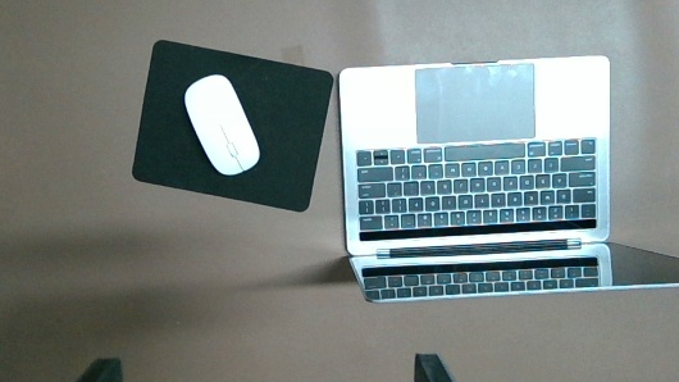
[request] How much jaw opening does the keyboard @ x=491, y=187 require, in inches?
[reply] 4.0 inches
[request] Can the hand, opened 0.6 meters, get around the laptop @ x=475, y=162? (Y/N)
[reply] Y
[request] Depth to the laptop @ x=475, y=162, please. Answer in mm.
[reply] 560 millimeters
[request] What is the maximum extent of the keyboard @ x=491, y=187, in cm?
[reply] 27.4 centimeters
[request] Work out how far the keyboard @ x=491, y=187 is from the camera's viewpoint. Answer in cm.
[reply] 56.2 centimeters
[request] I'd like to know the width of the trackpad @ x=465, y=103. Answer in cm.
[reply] 8.3 centimeters
